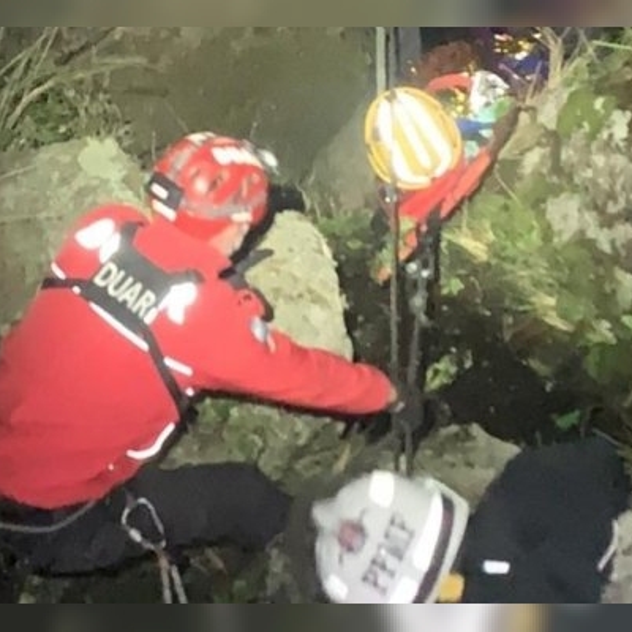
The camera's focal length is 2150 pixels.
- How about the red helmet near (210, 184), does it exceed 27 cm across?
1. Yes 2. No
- 2. No
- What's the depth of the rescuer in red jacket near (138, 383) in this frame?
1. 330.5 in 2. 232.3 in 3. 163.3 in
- 3. 163.3 in
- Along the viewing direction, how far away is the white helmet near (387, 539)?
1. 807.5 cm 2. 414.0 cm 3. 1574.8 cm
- 2. 414.0 cm
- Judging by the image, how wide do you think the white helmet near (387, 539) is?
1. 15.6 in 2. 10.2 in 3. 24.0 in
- 2. 10.2 in
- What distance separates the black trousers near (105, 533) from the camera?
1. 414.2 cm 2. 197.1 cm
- 1. 414.2 cm
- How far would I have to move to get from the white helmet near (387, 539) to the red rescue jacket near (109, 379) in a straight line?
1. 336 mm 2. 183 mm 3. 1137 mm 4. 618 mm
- 4. 618 mm
